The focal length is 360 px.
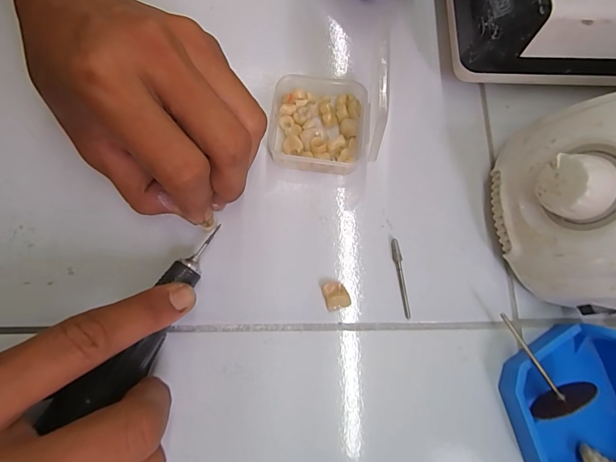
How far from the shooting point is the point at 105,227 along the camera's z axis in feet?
0.691

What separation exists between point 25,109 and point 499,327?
1.203 feet

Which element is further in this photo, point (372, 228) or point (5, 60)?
point (5, 60)

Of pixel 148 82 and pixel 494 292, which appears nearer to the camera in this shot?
pixel 148 82

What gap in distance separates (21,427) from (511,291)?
22.9 cm

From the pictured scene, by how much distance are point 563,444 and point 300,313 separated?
0.148 metres

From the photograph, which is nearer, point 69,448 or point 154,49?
point 69,448

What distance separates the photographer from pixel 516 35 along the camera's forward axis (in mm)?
176

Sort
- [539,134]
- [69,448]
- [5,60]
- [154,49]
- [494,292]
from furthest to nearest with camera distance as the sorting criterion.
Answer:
[5,60]
[494,292]
[539,134]
[154,49]
[69,448]

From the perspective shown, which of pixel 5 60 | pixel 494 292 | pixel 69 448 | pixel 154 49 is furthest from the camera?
pixel 5 60

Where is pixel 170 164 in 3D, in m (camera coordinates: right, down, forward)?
(-0.056, -0.027, 0.147)

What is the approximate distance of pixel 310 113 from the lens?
219mm

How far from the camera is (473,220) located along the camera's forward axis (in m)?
0.212

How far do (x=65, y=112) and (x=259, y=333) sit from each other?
14.8cm

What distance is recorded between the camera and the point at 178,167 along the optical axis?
148 millimetres

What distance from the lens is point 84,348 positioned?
13.6 centimetres

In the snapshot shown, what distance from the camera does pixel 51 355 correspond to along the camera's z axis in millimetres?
130

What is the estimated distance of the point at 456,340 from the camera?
0.195 metres

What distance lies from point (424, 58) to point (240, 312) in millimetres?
200

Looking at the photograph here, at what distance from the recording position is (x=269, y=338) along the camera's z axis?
19.6 cm

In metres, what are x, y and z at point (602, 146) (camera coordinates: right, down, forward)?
(0.128, -0.037, 0.153)

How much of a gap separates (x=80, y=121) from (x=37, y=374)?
0.116m

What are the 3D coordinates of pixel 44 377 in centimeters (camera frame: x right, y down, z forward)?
(-9.2, 5.1, 12.8)
